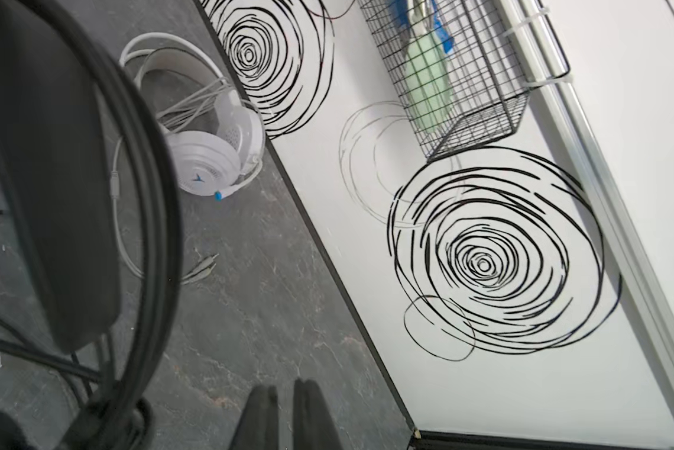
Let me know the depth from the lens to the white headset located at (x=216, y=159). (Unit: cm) Looks like 48.4cm.
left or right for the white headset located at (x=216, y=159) It's left for the white headset located at (x=216, y=159).
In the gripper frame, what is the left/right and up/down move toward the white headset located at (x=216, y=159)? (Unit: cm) The gripper should go 7.8cm left and 11.6cm down.
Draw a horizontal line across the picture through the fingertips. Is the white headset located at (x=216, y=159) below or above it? The white headset located at (x=216, y=159) appears above the fingertips in the picture.
